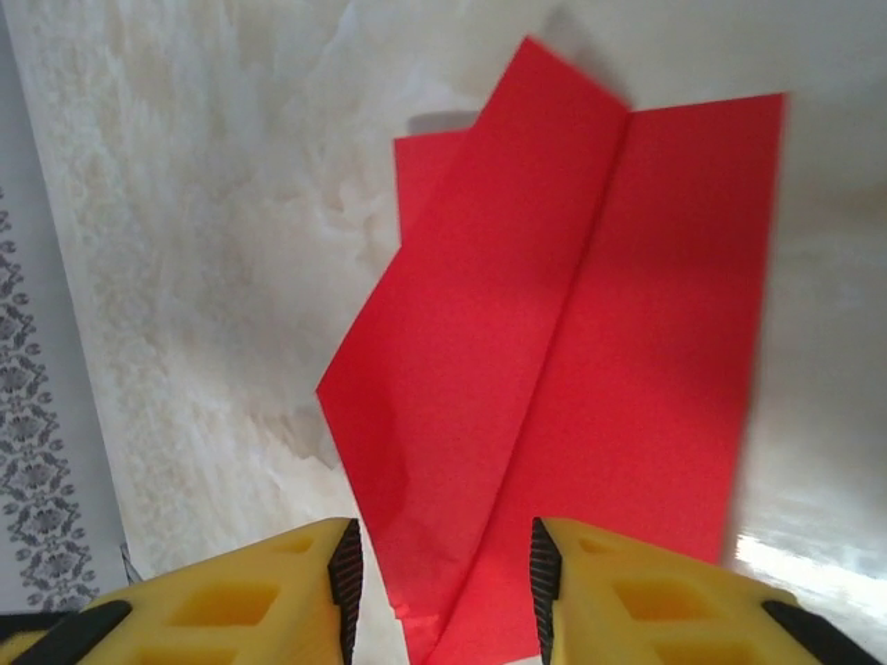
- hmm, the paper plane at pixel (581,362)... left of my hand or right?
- right
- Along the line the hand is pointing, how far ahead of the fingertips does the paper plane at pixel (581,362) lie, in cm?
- about 4.7 cm
